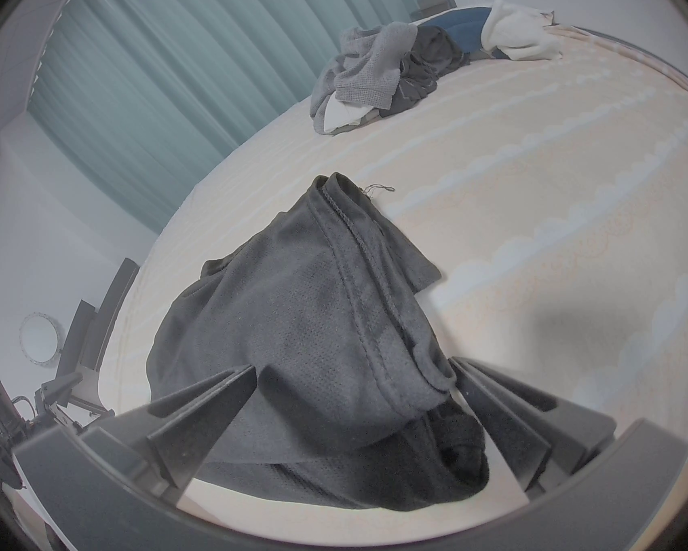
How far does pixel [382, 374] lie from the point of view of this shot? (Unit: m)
0.074 metres.
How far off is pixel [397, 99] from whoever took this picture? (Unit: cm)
22.5 centimetres.
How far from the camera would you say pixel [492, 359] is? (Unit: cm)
7.8 centimetres.
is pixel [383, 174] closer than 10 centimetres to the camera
No.
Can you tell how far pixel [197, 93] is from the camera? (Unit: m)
0.962 metres.
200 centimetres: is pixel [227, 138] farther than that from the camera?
No.
